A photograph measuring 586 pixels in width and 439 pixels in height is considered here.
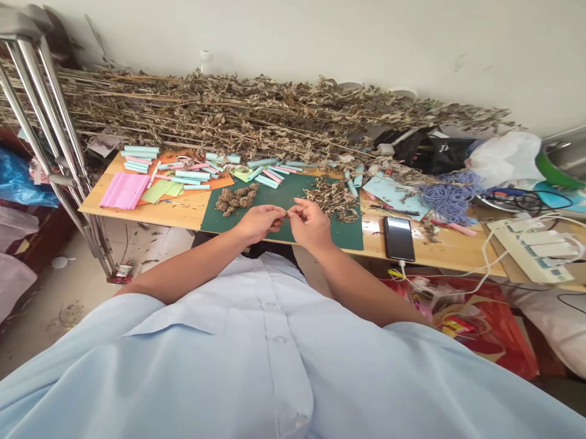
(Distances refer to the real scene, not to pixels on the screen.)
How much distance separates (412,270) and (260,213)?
135.7cm

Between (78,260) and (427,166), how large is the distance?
1.693 metres

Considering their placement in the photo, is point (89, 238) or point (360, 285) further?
point (89, 238)

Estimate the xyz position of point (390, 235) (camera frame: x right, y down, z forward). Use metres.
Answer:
(0.261, 0.059, 0.643)

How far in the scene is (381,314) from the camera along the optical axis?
0.388 metres

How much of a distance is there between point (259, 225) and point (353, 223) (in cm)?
32.6

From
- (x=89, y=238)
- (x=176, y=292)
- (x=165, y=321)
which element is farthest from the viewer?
(x=89, y=238)

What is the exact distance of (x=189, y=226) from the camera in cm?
46.2

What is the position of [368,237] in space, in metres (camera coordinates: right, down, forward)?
(0.202, 0.068, 0.629)

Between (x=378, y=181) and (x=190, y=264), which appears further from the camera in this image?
(x=378, y=181)

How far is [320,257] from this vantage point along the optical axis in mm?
417

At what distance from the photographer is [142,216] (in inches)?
17.10

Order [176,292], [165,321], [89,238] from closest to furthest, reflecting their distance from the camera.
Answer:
1. [165,321]
2. [176,292]
3. [89,238]

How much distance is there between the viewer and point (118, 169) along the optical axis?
458 mm

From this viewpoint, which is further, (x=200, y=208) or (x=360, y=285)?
(x=200, y=208)

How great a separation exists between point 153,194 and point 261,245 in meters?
0.418

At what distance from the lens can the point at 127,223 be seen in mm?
998

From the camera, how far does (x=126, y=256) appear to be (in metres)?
0.922

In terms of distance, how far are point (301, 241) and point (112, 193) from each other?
0.515 metres

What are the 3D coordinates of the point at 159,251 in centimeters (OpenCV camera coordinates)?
(-77.6, 25.3, 98.7)

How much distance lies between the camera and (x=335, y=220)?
613mm

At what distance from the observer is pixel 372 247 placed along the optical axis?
617 millimetres

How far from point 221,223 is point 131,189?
277 millimetres
